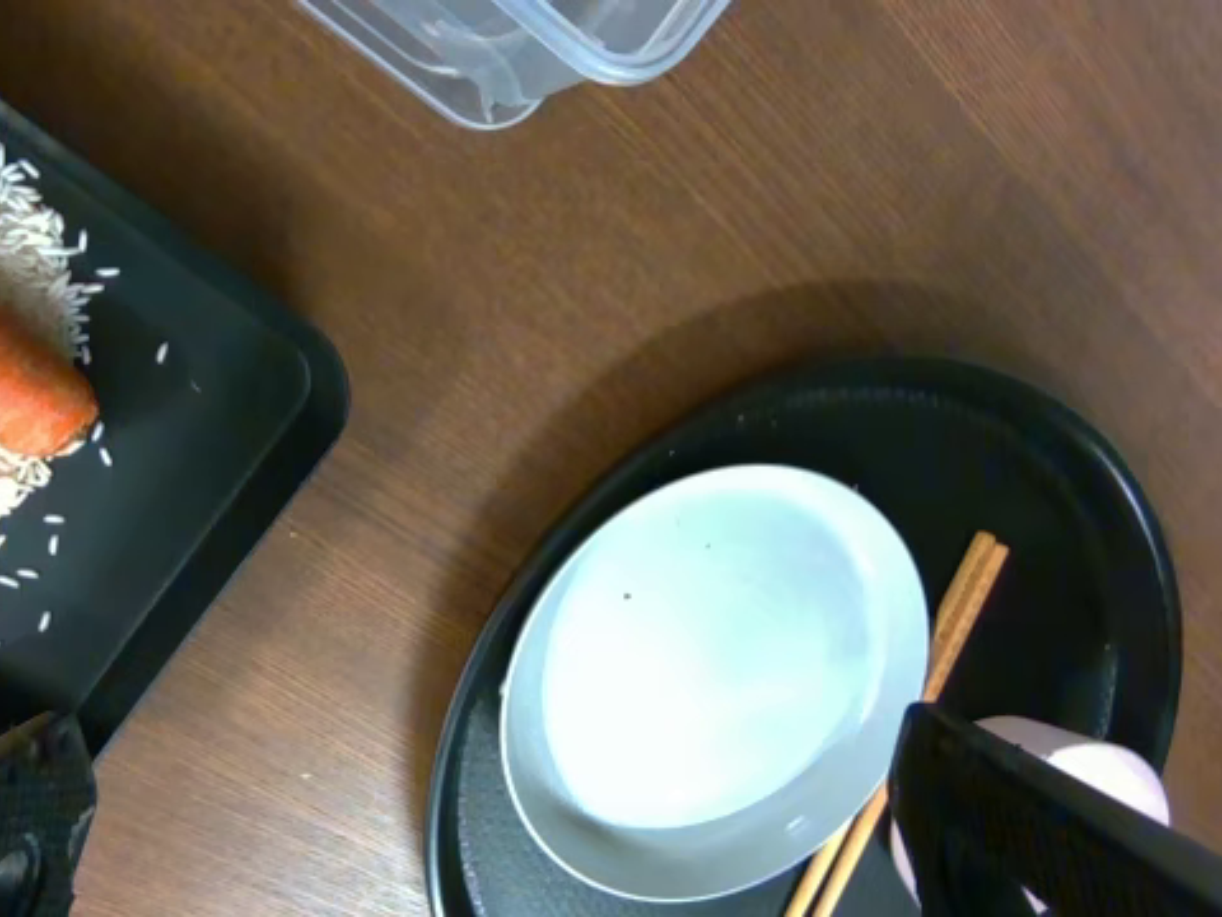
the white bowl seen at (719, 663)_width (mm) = 190
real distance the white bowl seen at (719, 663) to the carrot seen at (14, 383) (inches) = 10.8
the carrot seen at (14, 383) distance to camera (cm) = 22.7
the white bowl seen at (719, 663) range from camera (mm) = 343
